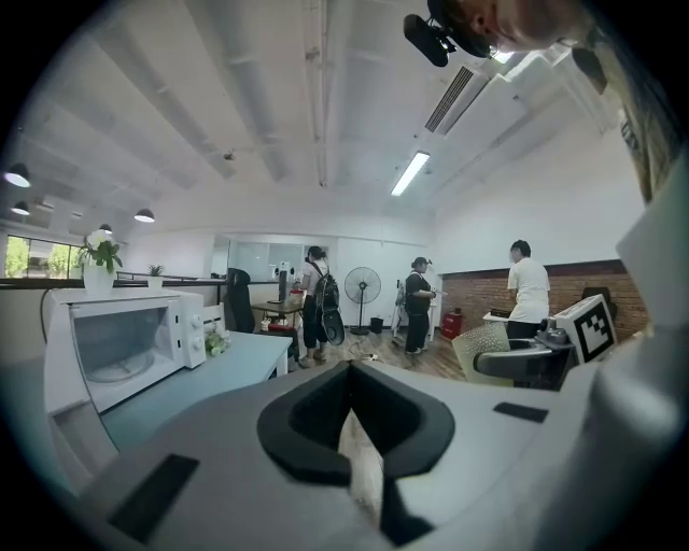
Input: Next: the spot at (421, 313) or the spot at (336, 331), which is closer to the camera?
Output: The spot at (336, 331)
Input: Next: the spot at (355, 343) or the spot at (373, 294), which is closer to the camera?
Output: The spot at (355, 343)
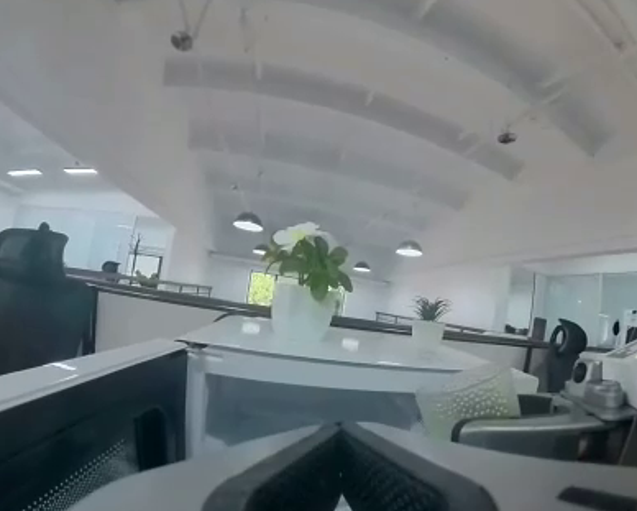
Input: Next: the open microwave at pixel (299, 383) or the spot at (184, 193), which is closer to the camera?
Output: The open microwave at pixel (299, 383)
Input: Next: the spot at (527, 349) or the spot at (501, 206), which is closer to the camera?
Output: The spot at (527, 349)
